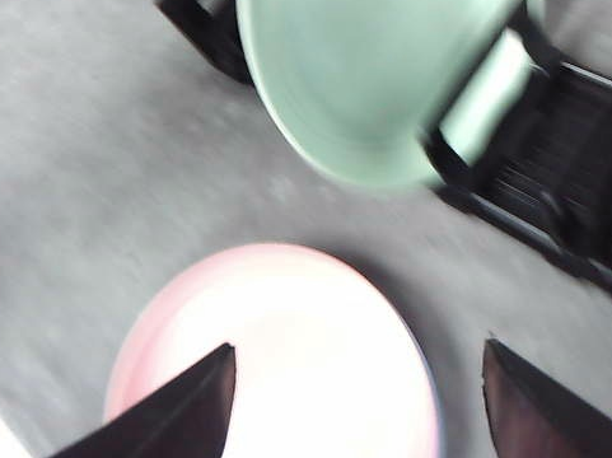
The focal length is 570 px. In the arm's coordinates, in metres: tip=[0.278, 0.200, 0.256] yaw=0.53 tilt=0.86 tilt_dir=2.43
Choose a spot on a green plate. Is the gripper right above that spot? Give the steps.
Green plate: pixel (364, 14)
Going straight down, the gripper lands at: (496, 438)
Error right in the image ~ -0.041 m
Error up in the image ~ 0.223 m
Image right, in the arm's axes = (cos(yaw), sin(yaw)) = (cos(0.53), sin(0.53)) = (0.863, 0.506)
Image up, in the arm's axes = (-sin(yaw), cos(yaw)) = (-0.506, 0.863)
Move = error right * image right + error up * image up = -0.041 * (0.863, 0.506) + 0.223 * (-0.506, 0.863) = (-0.148, 0.172) m
Target = tip + move = (0.278, 0.200) + (-0.148, 0.172) = (0.130, 0.372) m
Length of the move = sqrt((-0.148)**2 + 0.172**2) = 0.227 m
Lined up (within 0.02 m)? 0.227 >= 0.02, so no
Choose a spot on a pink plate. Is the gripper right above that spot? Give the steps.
Pink plate: pixel (333, 447)
Going straight down, the gripper lands at: (496, 438)
Error right in the image ~ -0.093 m
Error up in the image ~ -0.005 m
Image right, in the arm's axes = (cos(yaw), sin(yaw)) = (cos(0.53), sin(0.53)) = (0.863, 0.506)
Image up, in the arm's axes = (-sin(yaw), cos(yaw)) = (-0.506, 0.863)
Move = error right * image right + error up * image up = -0.093 * (0.863, 0.506) + (-0.005) * (-0.506, 0.863) = (-0.078, -0.051) m
Target = tip + move = (0.278, 0.200) + (-0.078, -0.051) = (0.200, 0.149) m
Length of the move = sqrt((-0.078)**2 + (-0.051)**2) = 0.093 m
Lined up (within 0.02 m)? 0.093 >= 0.02, so no
